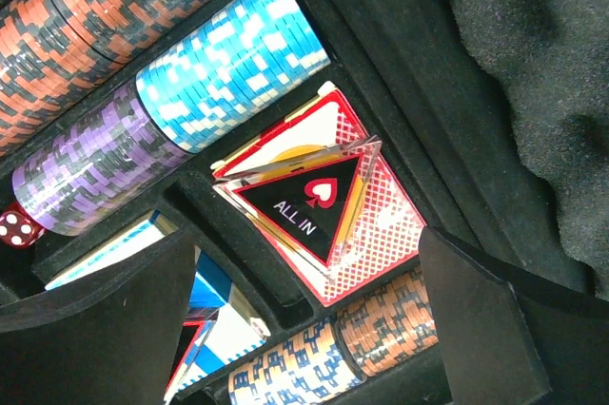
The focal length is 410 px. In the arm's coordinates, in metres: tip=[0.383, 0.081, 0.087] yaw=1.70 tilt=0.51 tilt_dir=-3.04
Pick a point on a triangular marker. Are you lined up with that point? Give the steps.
Triangular marker: at (314, 205)
Spot straight below the gripper: (307, 200)
Error right in the picture: about 0.003 m
Error up in the picture: about -0.003 m
Picture right, in the arm's axes = (cos(yaw), sin(yaw)) = (cos(1.70), sin(1.70)) = (-0.129, 0.992)
Picture up, in the arm's axes = (-sin(yaw), cos(yaw)) = (-0.992, -0.129)
Move = error right * picture right + error up * picture up = 0.003 * (-0.129, 0.992) + (-0.003) * (-0.992, -0.129) = (0.003, 0.003) m
Goal = tip + move = (0.383, 0.081) + (0.003, 0.003) = (0.386, 0.084) m
Length of the move = sqrt(0.003^2 + 0.003^2) = 0.004 m
Lined up (within 0.02 m)? 0.004 < 0.02, so yes
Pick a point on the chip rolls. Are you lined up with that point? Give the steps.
Chip rolls: at (71, 34)
Spot straight below the gripper: (307, 200)
Error right in the picture: about -0.082 m
Error up in the picture: about 0.068 m
Picture right, in the arm's axes = (cos(yaw), sin(yaw)) = (cos(1.70), sin(1.70)) = (-0.129, 0.992)
Picture up, in the arm's axes = (-sin(yaw), cos(yaw)) = (-0.992, -0.129)
Move = error right * picture right + error up * picture up = -0.082 * (-0.129, 0.992) + 0.068 * (-0.992, -0.129) = (-0.057, -0.090) m
Goal = tip + move = (0.383, 0.081) + (-0.057, -0.090) = (0.326, -0.009) m
Length of the move = sqrt((-0.057)^2 + (-0.090)^2) = 0.107 m
Lined up (within 0.02 m)? 0.107 >= 0.02, so no
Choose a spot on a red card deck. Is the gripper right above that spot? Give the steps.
Red card deck: at (376, 234)
Spot straight below the gripper: (307, 200)
Error right in the picture: about 0.032 m
Error up in the picture: about -0.022 m
Picture right, in the arm's axes = (cos(yaw), sin(yaw)) = (cos(1.70), sin(1.70)) = (-0.129, 0.992)
Picture up, in the arm's axes = (-sin(yaw), cos(yaw)) = (-0.992, -0.129)
Move = error right * picture right + error up * picture up = 0.032 * (-0.129, 0.992) + (-0.022) * (-0.992, -0.129) = (0.018, 0.035) m
Goal = tip + move = (0.383, 0.081) + (0.018, 0.035) = (0.401, 0.116) m
Length of the move = sqrt(0.018^2 + 0.035^2) = 0.039 m
Lined up (within 0.02 m)? 0.039 >= 0.02, so no
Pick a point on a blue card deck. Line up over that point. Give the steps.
Blue card deck: at (114, 248)
Spot straight below the gripper: (307, 200)
Error right in the picture: about -0.088 m
Error up in the picture: about -0.025 m
Picture right, in the arm's axes = (cos(yaw), sin(yaw)) = (cos(1.70), sin(1.70)) = (-0.129, 0.992)
Picture up, in the arm's axes = (-sin(yaw), cos(yaw)) = (-0.992, -0.129)
Move = error right * picture right + error up * picture up = -0.088 * (-0.129, 0.992) + (-0.025) * (-0.992, -0.129) = (0.036, -0.084) m
Goal = tip + move = (0.383, 0.081) + (0.036, -0.084) = (0.419, -0.003) m
Length of the move = sqrt(0.036^2 + (-0.084)^2) = 0.091 m
Lined up before moving (within 0.02 m)? 0.091 >= 0.02, so no
